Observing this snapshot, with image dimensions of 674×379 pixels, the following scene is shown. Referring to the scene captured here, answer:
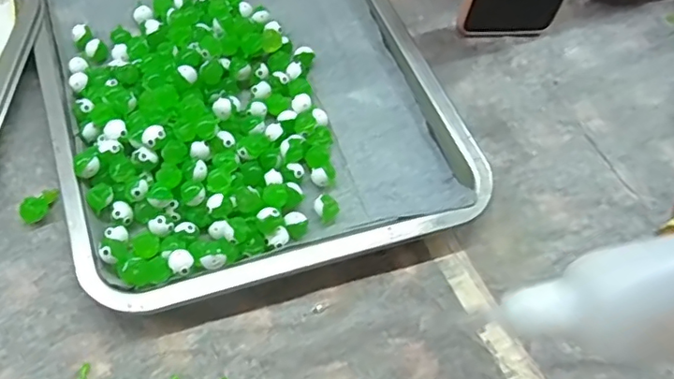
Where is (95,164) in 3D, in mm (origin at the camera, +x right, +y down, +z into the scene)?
(-147, -15, 317)

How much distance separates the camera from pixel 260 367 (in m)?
0.310

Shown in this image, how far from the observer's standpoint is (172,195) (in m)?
0.328

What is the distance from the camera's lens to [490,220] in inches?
15.33

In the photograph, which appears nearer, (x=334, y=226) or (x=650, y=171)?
(x=334, y=226)

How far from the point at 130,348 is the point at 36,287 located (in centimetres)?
6.8

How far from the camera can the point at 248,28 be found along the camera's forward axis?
1.314ft

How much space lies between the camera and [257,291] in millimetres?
333

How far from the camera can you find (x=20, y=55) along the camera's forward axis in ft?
1.133

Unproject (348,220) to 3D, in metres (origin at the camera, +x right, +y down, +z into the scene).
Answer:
(0.005, 0.020, 0.365)

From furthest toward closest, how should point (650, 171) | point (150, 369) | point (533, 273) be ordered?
point (650, 171), point (533, 273), point (150, 369)

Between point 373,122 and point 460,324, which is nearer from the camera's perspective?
point 460,324

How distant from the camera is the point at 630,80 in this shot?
0.478 metres

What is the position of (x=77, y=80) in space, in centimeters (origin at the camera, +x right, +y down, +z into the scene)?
(-17.8, -7.5, 35.5)

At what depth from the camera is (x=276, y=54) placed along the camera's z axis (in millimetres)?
405

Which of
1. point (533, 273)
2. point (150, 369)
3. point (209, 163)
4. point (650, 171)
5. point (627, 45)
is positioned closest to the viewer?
point (150, 369)

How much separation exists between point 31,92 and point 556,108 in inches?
14.91

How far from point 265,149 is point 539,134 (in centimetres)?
20.0

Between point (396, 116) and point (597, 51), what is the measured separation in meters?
0.183

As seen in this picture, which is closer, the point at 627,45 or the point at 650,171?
the point at 650,171

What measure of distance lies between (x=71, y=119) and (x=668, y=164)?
411 mm

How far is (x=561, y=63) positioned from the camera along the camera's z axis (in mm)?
474

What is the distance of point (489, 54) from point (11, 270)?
378 mm
